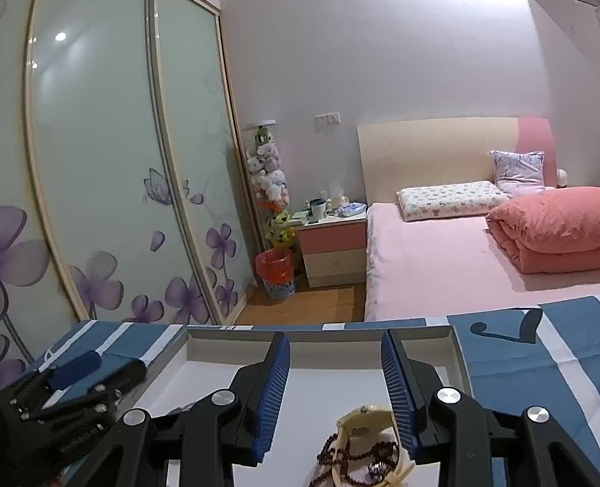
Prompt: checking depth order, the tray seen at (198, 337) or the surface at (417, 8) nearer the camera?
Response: The tray seen at (198, 337).

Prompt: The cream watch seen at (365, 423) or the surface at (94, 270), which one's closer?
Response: The cream watch seen at (365, 423).

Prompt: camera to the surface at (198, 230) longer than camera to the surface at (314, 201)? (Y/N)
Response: N.

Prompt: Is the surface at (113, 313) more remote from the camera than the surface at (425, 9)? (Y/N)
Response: N.

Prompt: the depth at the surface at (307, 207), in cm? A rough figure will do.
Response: 221 cm.

